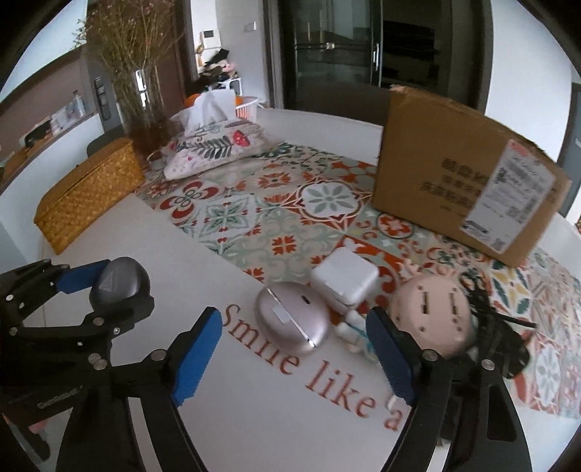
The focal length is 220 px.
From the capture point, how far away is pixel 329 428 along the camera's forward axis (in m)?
0.12

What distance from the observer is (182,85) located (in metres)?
1.44

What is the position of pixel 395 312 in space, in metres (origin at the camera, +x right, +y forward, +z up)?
(0.078, 0.154, -0.048)

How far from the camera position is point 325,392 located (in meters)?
0.14

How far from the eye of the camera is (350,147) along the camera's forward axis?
41.8cm

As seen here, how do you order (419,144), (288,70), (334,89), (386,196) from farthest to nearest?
1. (288,70)
2. (334,89)
3. (386,196)
4. (419,144)

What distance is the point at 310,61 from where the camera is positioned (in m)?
1.25

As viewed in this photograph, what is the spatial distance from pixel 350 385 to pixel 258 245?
16.4 centimetres

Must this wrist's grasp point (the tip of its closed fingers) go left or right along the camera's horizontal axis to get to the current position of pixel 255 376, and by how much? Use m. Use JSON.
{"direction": "left", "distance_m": 0.030}

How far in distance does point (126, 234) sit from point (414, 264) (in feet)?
1.26

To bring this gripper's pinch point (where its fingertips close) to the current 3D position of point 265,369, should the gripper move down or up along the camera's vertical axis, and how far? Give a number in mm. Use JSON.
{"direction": "down", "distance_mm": 54}

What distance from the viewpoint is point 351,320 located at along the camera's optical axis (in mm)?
158

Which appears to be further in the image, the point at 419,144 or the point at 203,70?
the point at 203,70

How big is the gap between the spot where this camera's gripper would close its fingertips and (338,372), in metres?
0.07

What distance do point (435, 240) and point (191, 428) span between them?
311 mm

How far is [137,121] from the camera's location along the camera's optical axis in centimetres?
37.3

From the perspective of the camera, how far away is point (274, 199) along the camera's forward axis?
0.965ft

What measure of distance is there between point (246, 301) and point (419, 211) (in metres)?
0.21

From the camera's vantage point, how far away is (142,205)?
31.7 cm

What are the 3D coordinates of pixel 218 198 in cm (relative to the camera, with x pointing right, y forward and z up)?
(-10.8, 30.2, 7.3)

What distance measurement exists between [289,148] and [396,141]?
26.6cm

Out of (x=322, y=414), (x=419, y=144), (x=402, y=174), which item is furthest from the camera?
(x=402, y=174)

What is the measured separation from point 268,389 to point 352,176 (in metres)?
0.31

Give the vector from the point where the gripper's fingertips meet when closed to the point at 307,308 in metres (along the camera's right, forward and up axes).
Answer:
(0.008, 0.025, -0.005)

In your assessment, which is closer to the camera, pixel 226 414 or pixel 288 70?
pixel 226 414

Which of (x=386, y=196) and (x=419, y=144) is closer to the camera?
(x=419, y=144)

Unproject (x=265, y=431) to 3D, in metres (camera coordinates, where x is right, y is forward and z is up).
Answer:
(-0.019, 0.118, -0.128)
